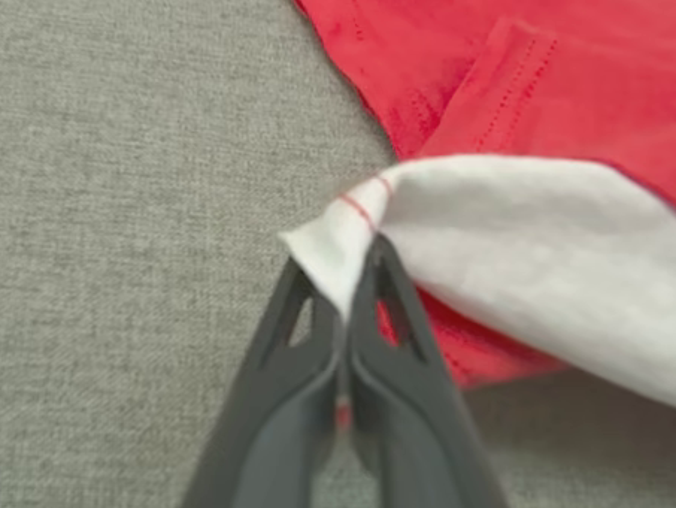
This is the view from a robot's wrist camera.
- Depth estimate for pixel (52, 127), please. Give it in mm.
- 163 mm
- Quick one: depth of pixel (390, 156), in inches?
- 7.2 in
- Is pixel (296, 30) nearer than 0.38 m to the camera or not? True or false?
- true
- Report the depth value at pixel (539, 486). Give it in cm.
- 14.3 cm
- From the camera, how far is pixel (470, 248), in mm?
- 113 mm
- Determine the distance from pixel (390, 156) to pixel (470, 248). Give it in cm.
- 7.5 cm
